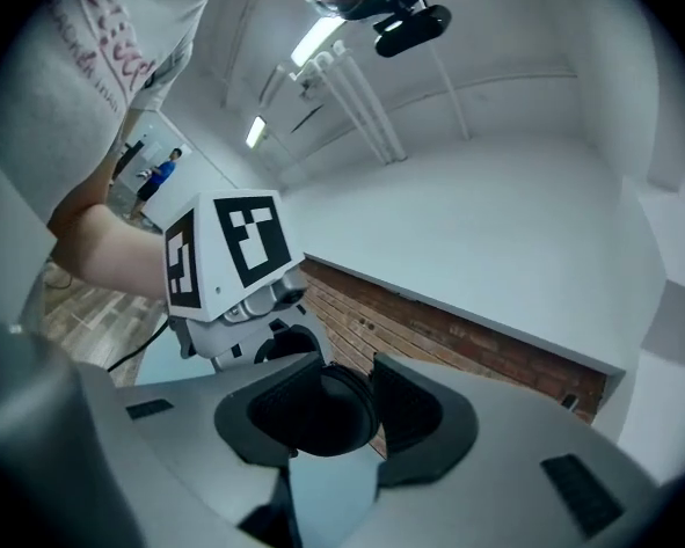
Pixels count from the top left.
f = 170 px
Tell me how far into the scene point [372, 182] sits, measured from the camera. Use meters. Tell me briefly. Relative to the camera, point [372, 182] sits at a depth of 1.72 meters.
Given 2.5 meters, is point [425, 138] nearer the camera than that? Yes
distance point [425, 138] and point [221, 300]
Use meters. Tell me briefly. The direct distance between point [425, 138] and point [221, 300] works out to 2.35 meters.
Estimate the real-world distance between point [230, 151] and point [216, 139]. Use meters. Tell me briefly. distance from point [230, 151] to point [216, 139] is roughly 0.48 meters
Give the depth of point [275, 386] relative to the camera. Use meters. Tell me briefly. The camera is separated from point [275, 386] by 0.07 meters.
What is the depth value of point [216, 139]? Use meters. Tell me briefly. In this image, the depth of point [216, 139] is roughly 3.09 meters.
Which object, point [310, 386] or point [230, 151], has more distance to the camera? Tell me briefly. Checking point [310, 386] against point [230, 151], the farther from the camera turns out to be point [230, 151].
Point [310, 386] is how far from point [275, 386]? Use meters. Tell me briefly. In the real scene, point [275, 386] and point [310, 386] are separated by 0.03 meters, point to point.
